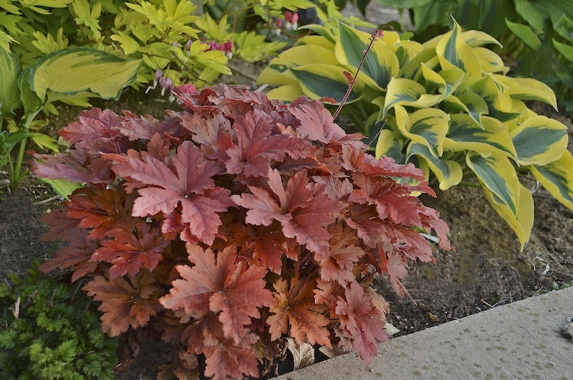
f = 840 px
Prompt: Of the green hosta leaf at [82, 73] and the plant stem at [357, 71], which has the smaller depth?
(a) the plant stem
(b) the green hosta leaf
Response: (a) the plant stem

Prompt: How far into the scene is the clump of foliage at [236, 226], counting from the camera?
(a) 177cm
(b) 700cm
(c) 352cm
(d) 89cm
Response: (d) 89cm

Prompt: What's the depth of the red leaf at [177, 190] in this frame?
(a) 136cm
(b) 85cm
(c) 53cm
(d) 217cm
Response: (b) 85cm

Prompt: Give me the range from the camera to the yellow-green leaf at [478, 136].
(a) 129cm
(b) 69cm
Response: (a) 129cm

Prompt: Measured from the camera, is the spot at [339, 252] farther than the spot at [540, 219]?
(a) Yes
(b) No
Response: (b) No

Prompt: The spot at [316, 54] is how far from the camera?
(a) 208cm
(b) 142cm
(c) 97cm
(d) 67cm
Response: (b) 142cm

Prompt: How far apart, point to point, are the yellow-green leaf at [478, 136] and the plant stem at [357, 71]?
(a) 41cm
(b) 75cm
(c) 22cm
(d) 12cm
Response: (a) 41cm

Prompt: What distance separates the spot at [379, 226] from the camera?
(a) 90cm
(b) 138cm
Response: (a) 90cm

